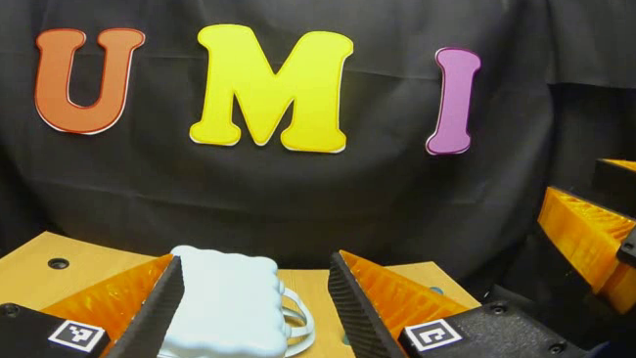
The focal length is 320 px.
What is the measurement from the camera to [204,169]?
63.4 centimetres

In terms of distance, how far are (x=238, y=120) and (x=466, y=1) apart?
71.9cm

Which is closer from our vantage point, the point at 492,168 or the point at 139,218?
the point at 139,218

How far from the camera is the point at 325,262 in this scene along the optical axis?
2.523 feet

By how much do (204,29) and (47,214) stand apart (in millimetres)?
686

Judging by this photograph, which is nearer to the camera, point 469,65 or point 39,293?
point 39,293

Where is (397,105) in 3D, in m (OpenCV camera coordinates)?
(0.183, -0.180, 0.671)

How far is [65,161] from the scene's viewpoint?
0.57 meters

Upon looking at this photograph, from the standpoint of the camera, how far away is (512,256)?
0.79 metres

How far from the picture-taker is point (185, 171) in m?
0.63

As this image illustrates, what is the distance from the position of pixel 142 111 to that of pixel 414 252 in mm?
785

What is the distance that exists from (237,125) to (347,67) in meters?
0.28

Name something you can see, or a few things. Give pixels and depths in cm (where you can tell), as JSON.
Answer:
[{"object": "black cloth wall", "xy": [266, 181], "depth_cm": 65.9}, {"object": "small pale-blue suitcase", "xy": [225, 311]}, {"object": "tabletop", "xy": [59, 262], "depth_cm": 50.3}]

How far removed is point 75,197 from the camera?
59.7cm

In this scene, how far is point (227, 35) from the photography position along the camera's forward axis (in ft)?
1.88

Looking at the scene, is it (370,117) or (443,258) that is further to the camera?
(443,258)

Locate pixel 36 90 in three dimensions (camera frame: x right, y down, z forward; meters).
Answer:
(-0.685, -0.216, 0.508)

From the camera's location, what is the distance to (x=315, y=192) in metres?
0.69
